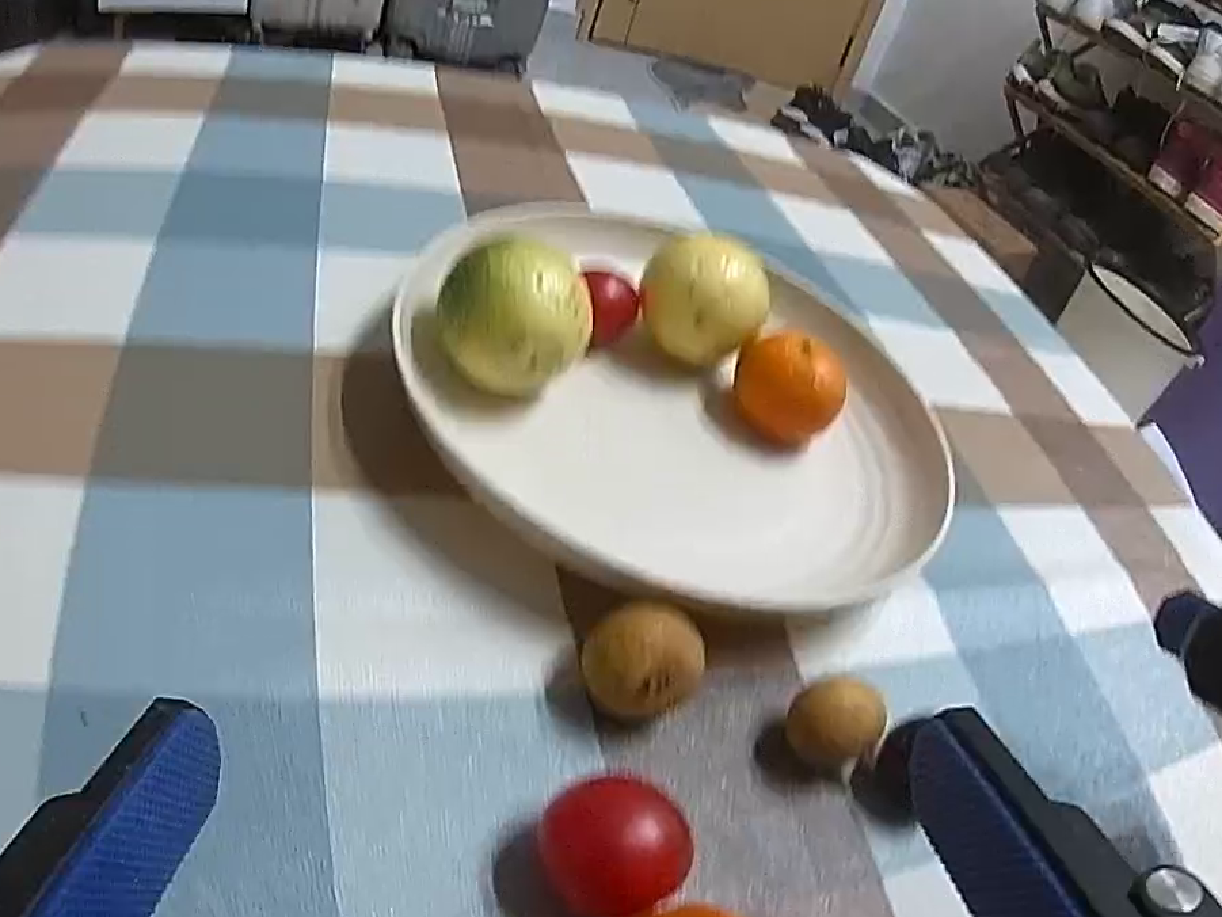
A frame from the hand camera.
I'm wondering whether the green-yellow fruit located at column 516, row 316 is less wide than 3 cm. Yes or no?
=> no
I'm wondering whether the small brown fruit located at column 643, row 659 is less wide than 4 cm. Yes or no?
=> yes
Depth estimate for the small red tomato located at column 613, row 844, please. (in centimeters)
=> 14.9 cm
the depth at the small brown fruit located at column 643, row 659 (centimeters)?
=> 18.6 cm
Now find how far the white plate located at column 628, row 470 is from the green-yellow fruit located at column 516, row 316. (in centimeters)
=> 6.1 cm
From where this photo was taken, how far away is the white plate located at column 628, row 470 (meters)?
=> 0.263 m
